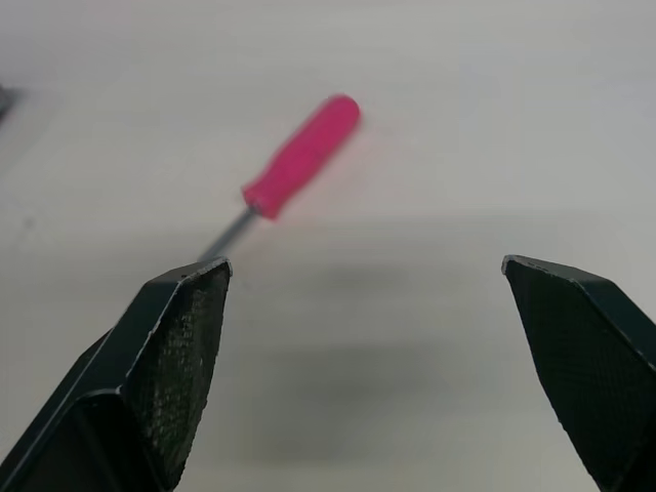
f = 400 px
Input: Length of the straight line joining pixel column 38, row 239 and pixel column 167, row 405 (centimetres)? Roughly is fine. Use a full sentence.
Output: A straight line from pixel column 38, row 239 to pixel column 167, row 405 would be 18 cm long.
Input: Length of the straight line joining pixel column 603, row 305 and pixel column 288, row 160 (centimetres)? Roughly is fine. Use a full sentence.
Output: A straight line from pixel column 603, row 305 to pixel column 288, row 160 would be 17 cm long.
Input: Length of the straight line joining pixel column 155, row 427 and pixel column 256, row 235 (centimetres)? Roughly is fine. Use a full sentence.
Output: A straight line from pixel column 155, row 427 to pixel column 256, row 235 would be 13 cm long.
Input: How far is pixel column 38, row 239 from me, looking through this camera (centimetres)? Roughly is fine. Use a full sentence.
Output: From the lens, pixel column 38, row 239 is about 20 cm away.
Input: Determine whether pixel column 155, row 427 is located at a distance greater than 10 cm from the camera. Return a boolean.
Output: false
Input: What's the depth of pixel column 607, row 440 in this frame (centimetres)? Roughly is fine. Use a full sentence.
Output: The picture puts pixel column 607, row 440 at a depth of 6 cm.
